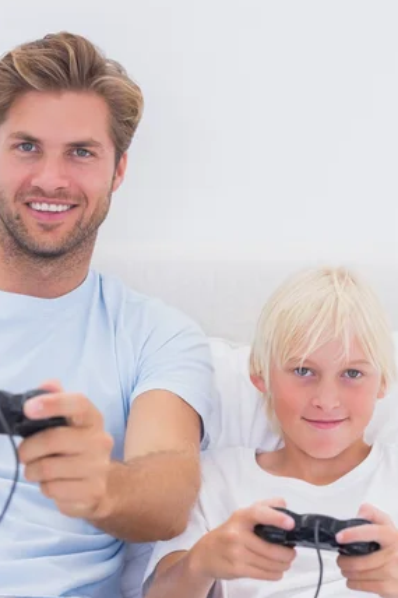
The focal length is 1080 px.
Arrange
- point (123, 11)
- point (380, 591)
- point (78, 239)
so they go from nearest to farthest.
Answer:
point (380, 591), point (78, 239), point (123, 11)

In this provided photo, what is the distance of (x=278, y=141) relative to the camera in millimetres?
1981

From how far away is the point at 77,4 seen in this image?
1.94m

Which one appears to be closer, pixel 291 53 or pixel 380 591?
pixel 380 591

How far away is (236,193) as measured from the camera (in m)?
1.99

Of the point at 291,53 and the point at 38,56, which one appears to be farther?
the point at 291,53

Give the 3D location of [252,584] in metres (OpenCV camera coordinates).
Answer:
(0.07, 0.36, 1.35)

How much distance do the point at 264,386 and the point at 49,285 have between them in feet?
1.21

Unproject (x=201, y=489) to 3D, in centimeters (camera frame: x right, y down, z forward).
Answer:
(0, 26, 145)

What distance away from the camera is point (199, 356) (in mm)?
1560

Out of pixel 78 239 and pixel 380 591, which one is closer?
pixel 380 591

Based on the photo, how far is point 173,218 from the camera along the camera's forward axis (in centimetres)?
199

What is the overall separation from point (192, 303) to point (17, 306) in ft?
1.23

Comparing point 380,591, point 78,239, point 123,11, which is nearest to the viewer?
point 380,591

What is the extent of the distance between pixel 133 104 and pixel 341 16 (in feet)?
1.65

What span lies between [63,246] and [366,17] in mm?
757

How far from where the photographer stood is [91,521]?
1.35 metres

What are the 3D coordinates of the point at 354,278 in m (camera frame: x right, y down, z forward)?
(0.21, -0.03, 1.48)

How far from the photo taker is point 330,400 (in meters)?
1.39

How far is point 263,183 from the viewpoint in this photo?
6.53 ft

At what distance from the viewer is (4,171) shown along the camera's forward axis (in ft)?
5.33

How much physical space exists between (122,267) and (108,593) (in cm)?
63

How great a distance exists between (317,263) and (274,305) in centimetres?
49
